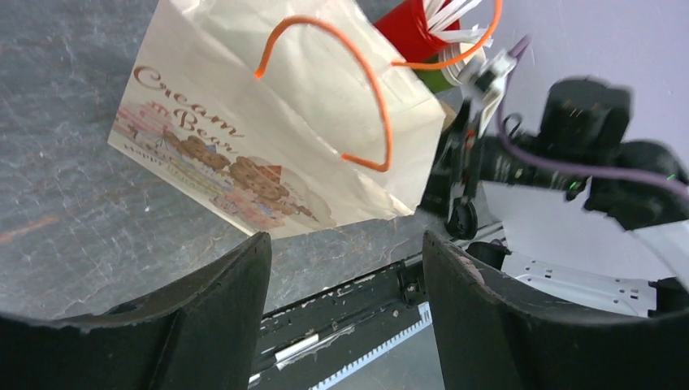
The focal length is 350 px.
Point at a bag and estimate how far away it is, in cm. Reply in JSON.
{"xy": [242, 137], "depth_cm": 25.9}
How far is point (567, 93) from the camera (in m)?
0.31
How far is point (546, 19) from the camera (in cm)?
74.8
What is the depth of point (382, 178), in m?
0.31
